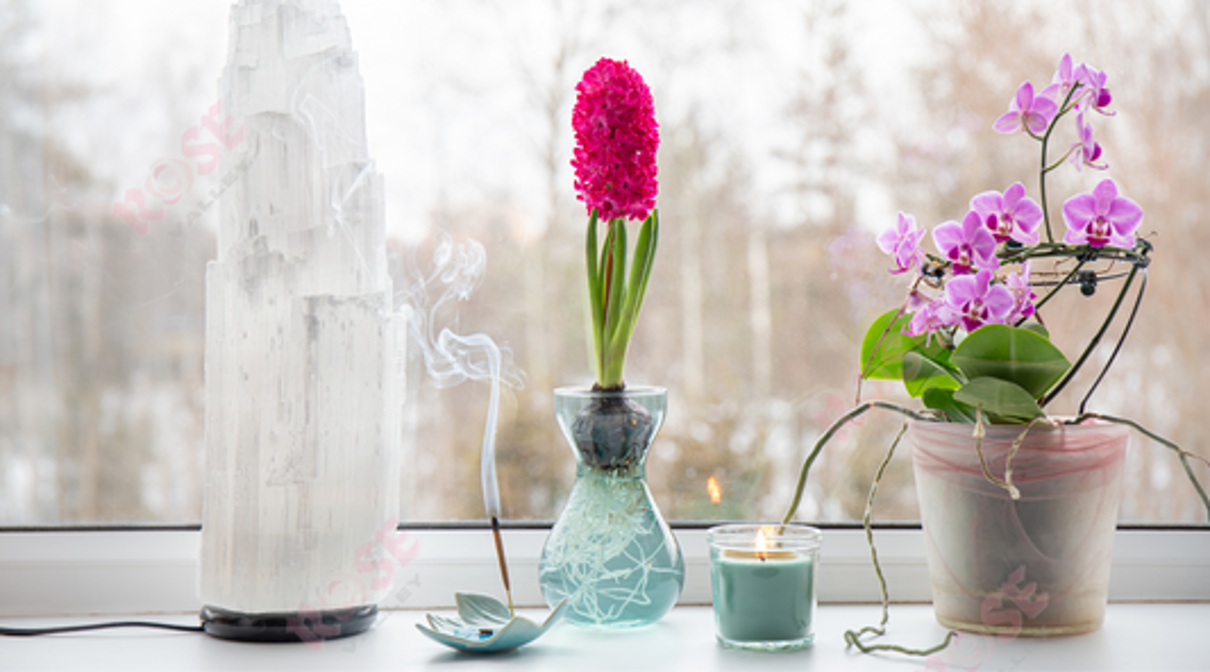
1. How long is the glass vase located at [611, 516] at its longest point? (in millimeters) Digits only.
148
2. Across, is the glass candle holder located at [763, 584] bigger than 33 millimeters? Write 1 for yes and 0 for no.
1
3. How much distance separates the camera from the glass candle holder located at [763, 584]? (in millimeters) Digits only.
759
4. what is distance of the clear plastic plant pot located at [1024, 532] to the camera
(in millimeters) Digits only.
780
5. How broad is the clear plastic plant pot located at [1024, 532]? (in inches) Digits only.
5.1
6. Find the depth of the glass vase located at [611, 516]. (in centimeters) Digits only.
80.8
